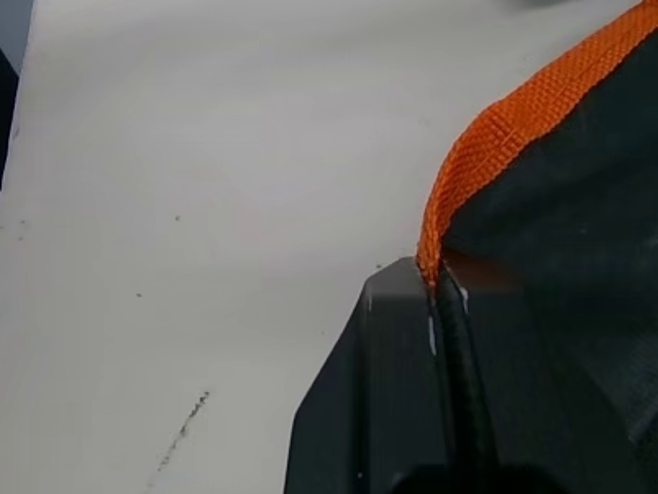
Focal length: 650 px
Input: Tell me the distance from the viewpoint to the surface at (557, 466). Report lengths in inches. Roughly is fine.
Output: 2 inches
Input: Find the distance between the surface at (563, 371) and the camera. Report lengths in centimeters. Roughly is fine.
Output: 7 centimeters
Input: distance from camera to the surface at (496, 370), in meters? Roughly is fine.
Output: 0.07 meters
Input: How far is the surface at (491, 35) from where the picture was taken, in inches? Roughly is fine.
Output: 6 inches
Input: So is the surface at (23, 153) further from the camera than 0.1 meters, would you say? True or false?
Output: true
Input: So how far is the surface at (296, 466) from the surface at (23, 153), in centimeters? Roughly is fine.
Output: 13 centimeters
